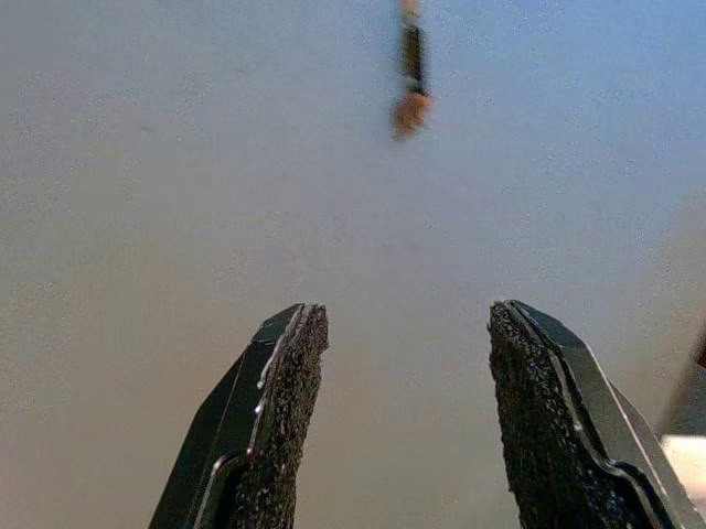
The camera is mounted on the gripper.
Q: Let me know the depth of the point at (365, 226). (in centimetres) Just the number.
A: 35.4
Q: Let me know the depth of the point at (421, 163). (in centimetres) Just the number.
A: 32.8
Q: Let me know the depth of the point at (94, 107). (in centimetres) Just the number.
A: 31.3
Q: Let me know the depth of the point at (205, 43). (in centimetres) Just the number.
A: 29.3
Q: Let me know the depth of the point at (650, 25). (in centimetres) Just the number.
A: 28.6
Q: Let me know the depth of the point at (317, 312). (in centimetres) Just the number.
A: 10.9
